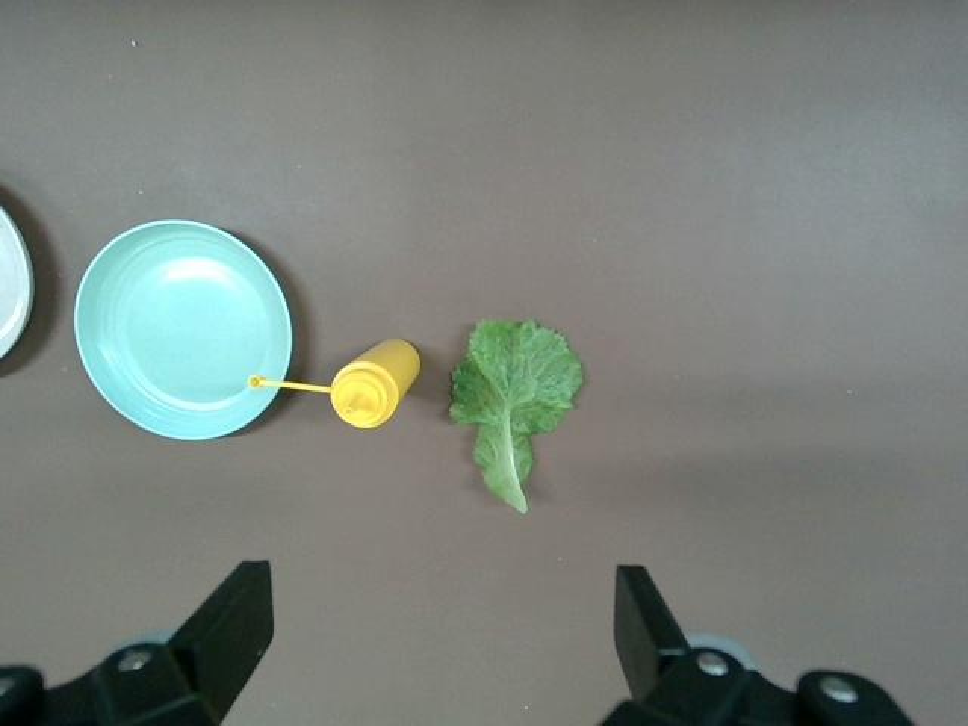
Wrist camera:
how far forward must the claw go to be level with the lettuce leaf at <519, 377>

368 millimetres

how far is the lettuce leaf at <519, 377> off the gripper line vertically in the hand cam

7 millimetres up

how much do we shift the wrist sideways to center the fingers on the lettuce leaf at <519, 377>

43 millimetres right

